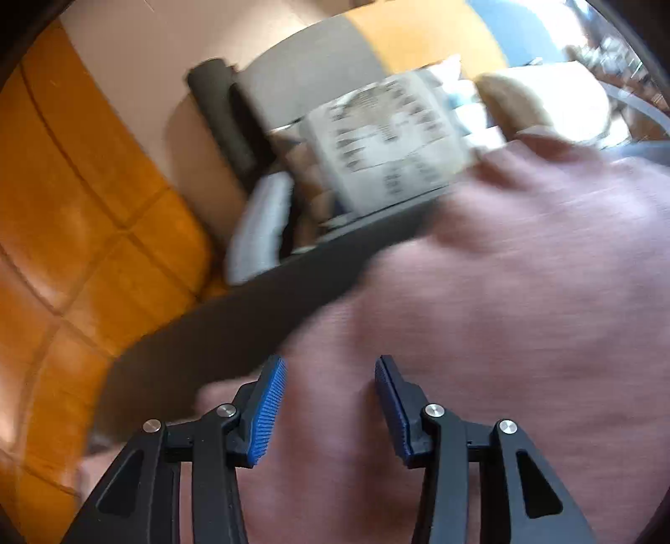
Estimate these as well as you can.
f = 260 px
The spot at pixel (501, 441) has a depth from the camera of 56 millimeters.
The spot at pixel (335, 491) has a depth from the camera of 88 millimeters.
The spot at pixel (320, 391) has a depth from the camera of 123 millimeters.
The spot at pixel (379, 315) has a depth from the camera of 133 millimeters.
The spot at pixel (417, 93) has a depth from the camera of 427 millimeters.
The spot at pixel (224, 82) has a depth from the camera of 548 millimeters.
